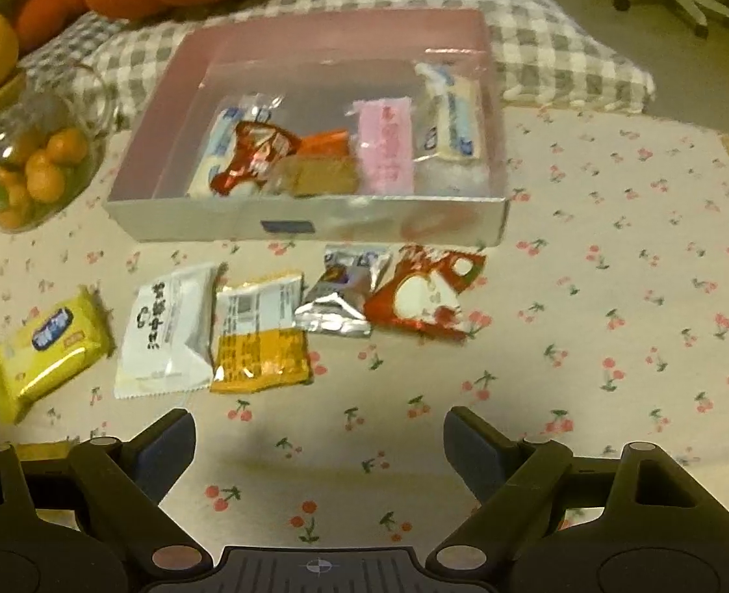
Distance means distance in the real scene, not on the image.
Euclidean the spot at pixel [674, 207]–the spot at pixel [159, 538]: 34.6 centimetres
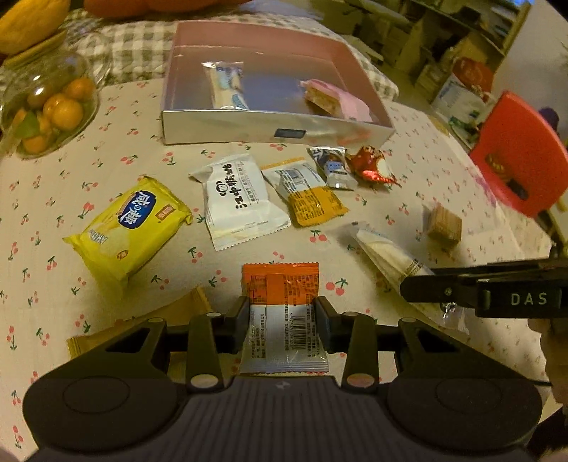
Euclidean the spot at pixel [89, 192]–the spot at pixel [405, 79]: 224.1 centimetres
